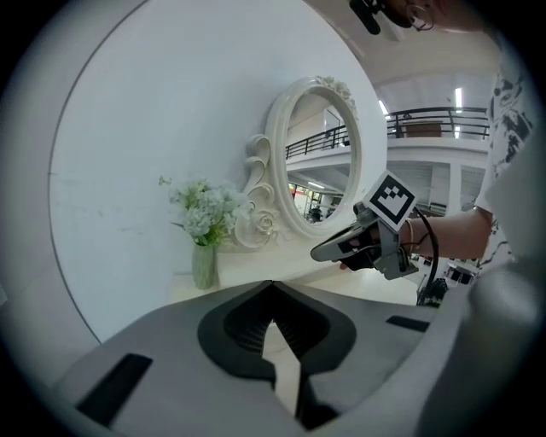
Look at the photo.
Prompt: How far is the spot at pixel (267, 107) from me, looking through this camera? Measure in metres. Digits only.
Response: 0.336

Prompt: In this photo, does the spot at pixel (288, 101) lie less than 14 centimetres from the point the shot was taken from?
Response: No

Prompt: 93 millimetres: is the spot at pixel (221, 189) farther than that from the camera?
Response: Yes

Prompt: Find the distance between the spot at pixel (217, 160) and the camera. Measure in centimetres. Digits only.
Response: 31.8

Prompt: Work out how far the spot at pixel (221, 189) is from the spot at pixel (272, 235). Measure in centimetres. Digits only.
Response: 22.3

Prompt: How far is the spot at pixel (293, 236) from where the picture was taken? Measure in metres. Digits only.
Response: 0.439

